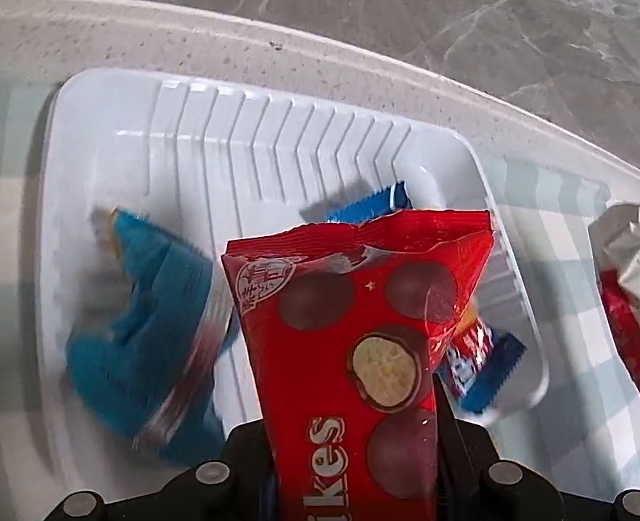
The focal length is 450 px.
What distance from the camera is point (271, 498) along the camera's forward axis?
7.5 cm

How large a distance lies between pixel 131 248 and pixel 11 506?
0.376ft

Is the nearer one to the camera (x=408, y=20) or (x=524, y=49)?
(x=408, y=20)

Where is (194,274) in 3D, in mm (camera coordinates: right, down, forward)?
(-44, 5, 154)

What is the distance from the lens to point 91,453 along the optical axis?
0.447ft

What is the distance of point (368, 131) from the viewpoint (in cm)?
28.0

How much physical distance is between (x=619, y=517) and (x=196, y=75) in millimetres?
250

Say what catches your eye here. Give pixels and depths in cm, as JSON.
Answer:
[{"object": "blue snack bag", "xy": [146, 346], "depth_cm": 13.3}, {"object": "white ribbed tray", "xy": [284, 135], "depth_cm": 25.8}]

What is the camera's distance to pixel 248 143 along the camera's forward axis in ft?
0.83

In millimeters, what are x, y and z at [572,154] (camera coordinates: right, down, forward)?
(259, -113, 408)

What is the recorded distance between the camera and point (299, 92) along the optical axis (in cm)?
25.5

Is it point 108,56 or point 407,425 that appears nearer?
point 407,425

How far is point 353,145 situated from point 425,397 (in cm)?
22.6

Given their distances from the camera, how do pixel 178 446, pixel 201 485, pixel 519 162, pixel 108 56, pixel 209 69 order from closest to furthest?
pixel 201 485, pixel 178 446, pixel 108 56, pixel 209 69, pixel 519 162

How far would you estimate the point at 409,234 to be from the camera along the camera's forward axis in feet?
0.35

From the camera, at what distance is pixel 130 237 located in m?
0.16

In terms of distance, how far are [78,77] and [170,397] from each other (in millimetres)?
153

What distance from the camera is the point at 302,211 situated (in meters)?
0.25
